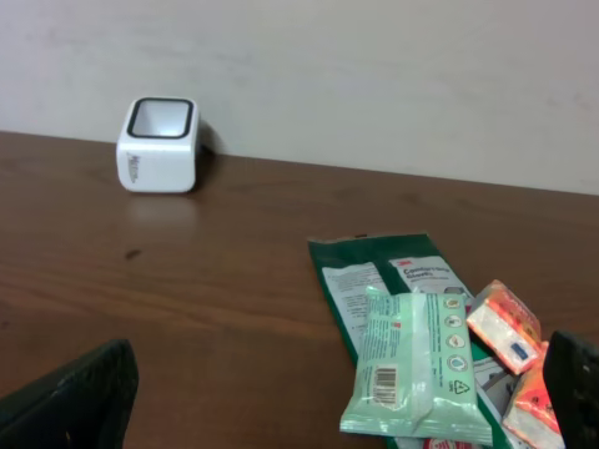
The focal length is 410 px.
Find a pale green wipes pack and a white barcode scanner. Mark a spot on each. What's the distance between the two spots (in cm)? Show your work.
Pale green wipes pack: at (418, 367), depth ≈ 25.8 cm
White barcode scanner: at (159, 142), depth ≈ 47.2 cm
Offset in the image plane ≈ 31.8 cm
Depth offset = 47.2 - 25.8 = 21.4 cm
Straight-line distance = √(offset in the image plane² + depth offset²) = √(31.8² + 21.4²) = 38.3 cm
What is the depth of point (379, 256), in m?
0.407
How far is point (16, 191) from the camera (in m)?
0.465
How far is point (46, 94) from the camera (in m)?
0.588
